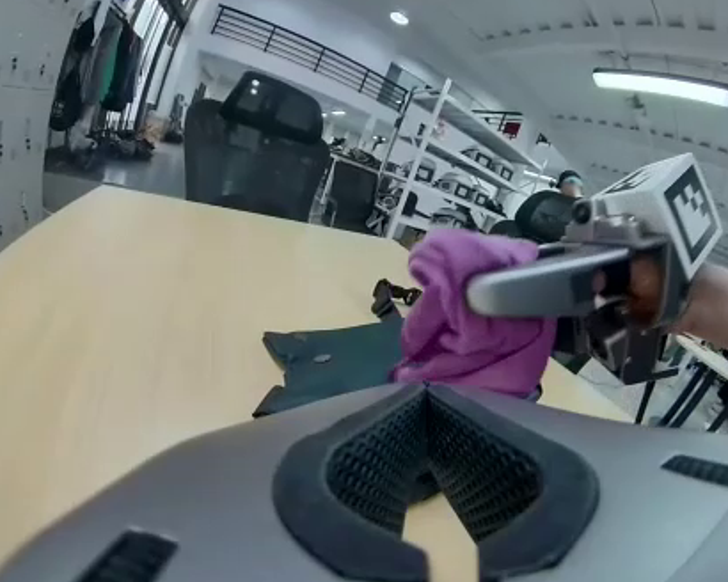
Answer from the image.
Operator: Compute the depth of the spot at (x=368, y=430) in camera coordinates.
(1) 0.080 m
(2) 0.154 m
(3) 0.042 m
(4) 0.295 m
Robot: 1
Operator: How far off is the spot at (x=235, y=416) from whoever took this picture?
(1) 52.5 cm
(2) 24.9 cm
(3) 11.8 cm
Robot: 2
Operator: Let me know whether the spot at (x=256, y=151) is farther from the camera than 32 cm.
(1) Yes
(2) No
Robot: 1
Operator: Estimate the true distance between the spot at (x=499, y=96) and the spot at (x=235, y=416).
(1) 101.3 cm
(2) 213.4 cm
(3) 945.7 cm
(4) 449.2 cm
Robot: 4
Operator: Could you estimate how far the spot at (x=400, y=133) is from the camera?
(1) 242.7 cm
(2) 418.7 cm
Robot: 1
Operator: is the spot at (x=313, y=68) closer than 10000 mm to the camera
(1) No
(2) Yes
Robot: 2
